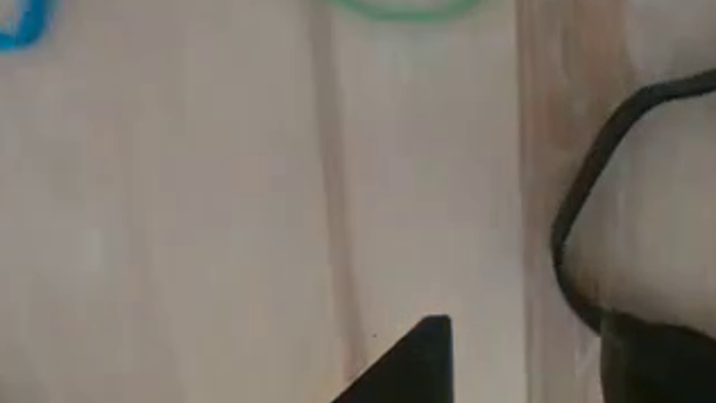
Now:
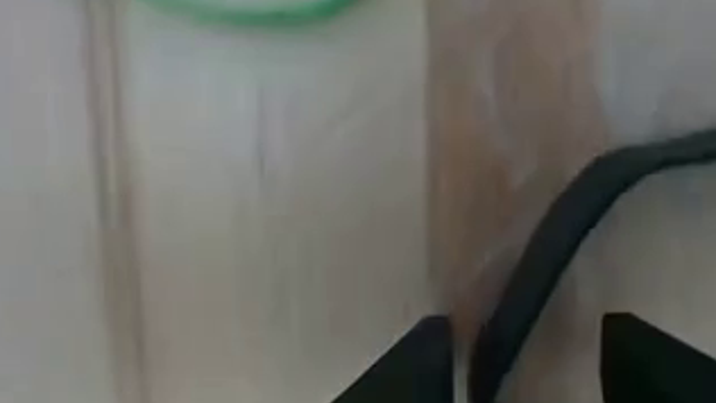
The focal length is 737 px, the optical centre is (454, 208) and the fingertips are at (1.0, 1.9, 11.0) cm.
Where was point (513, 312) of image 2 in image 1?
[573, 198]
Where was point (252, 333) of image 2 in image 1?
[411, 217]
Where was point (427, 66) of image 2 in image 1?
[517, 43]
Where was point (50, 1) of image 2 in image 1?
[288, 13]
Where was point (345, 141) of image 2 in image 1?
[467, 93]
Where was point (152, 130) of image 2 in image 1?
[350, 92]
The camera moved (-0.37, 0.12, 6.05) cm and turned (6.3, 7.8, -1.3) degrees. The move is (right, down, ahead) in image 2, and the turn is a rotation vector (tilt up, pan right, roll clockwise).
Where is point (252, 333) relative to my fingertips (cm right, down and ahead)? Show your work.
Match in image 1: (411, 217)
Lens distortion: small
With the camera's turn undone = (411, 217) rotated by (-6.3, -7.8, 1.3) degrees = (307, 297)
Parallax in x = 307 - 252 = 55 px
Pixels from centre = 307 - 454 = -147 px
Depth = (focal length · move right - pixels from centre · move ahead) / parallax = (737 · (-0.37) - (-147) · 6.05) / 55 = (-272.69 - (-889.35)) / 55 = 616.66 / 55 = 11.2 cm
Right of the camera = (x - centre x) · depth / focal length = (252 - 454) · 11.2 / 737 = -3.1 cm
Down from the camera = (y - centre y) · depth / focal length = (333 - 208) · 11.2 / 737 = 1.9 cm
Offset = (right, down, depth) - fingertips = (-3.1, 1.9, 11.2) - (1.0, 1.9, 11.0) = (-4.1, 0.0, 0.2) cm
Between the fingers? maybe
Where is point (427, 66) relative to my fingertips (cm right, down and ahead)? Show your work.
Match in image 1: (517, 43)
Lens distortion: small
With the camera's turn undone = (517, 43) rotated by (-6.3, -7.8, 1.3) degrees = (419, 127)
Parallax in y = 127 - 66 = 61 px
Pixels from centre = 127 - 208 = -81 px
Depth = (focal length · move down - pixels from centre · move ahead) / parallax = (737 · 0.12 - (-81) · 6.05) / 61 = (88.44 - (-490.05)) / 61 = 578.49 / 61 = 9.5 cm
Right of the camera = (x - centre x) · depth / focal length = (427 - 454) · 9.5 / 737 = -0.3 cm
Down from the camera = (y - centre y) · depth / focal length = (66 - 208) · 9.5 / 737 = -1.8 cm
Offset = (right, down, depth) - fingertips = (-0.3, -1.8, 9.5) - (1.0, 1.9, 11.0) = (-1.3, -3.7, -1.5) cm
Between the fingers? no
